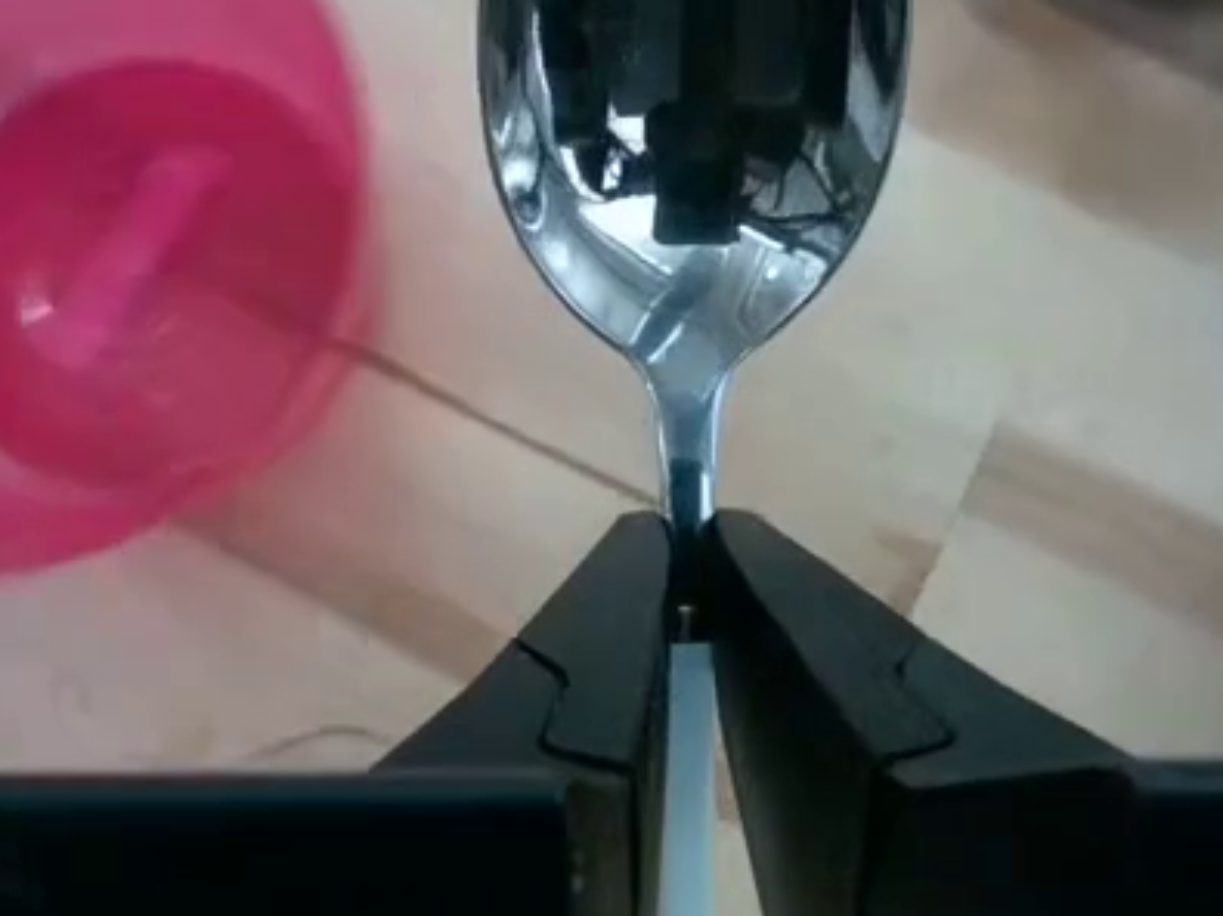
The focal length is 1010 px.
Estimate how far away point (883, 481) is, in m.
0.19
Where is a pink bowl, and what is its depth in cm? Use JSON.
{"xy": [1, 227], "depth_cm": 20.3}
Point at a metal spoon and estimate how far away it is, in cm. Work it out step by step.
Pixel: (695, 1)
Opposite edges: (503, 198), (874, 198)
Apparent size = 874 − 503 = 371 px
Actual size ≈ 3.7 cm
Distance = focal length × actual size ÷ apparent size = 1010 × 3.7 ÷ 371 = 10.1 cm
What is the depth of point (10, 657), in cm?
19.1
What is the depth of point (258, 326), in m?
0.20
